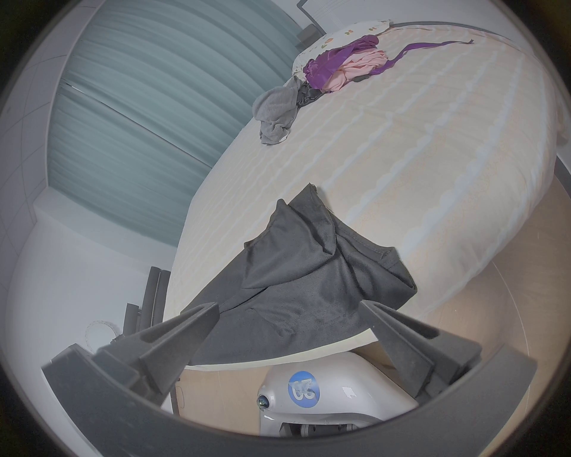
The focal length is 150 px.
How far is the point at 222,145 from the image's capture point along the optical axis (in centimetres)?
145.2

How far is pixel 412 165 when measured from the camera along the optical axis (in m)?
0.149

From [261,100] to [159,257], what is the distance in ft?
8.566

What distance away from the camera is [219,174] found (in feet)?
2.946

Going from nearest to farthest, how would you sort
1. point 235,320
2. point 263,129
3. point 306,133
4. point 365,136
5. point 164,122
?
point 365,136 < point 235,320 < point 306,133 < point 263,129 < point 164,122

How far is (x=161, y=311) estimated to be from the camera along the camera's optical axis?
60.94 inches

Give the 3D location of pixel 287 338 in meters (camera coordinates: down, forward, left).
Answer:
(0.144, 0.177, -0.003)

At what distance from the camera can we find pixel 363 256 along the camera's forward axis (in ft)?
0.486

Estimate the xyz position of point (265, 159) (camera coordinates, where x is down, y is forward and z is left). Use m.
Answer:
(-0.217, 0.457, 0.061)

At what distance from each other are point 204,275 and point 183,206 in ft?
5.956

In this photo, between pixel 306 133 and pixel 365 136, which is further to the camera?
pixel 306 133

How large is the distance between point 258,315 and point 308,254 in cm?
12.7

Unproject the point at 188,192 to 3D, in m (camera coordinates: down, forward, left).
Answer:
(-0.459, 1.715, 1.217)

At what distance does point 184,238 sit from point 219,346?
88.8cm

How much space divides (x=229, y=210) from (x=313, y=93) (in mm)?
492

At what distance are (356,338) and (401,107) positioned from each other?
1.176 feet

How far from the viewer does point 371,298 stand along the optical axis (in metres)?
0.130

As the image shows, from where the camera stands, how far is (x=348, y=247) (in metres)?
0.165

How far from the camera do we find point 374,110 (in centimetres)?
22.2

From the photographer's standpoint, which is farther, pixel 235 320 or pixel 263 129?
pixel 263 129

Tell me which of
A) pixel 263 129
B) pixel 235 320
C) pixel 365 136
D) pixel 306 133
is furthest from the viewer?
pixel 263 129

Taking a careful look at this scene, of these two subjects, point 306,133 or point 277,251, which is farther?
point 306,133

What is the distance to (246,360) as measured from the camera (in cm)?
21.2
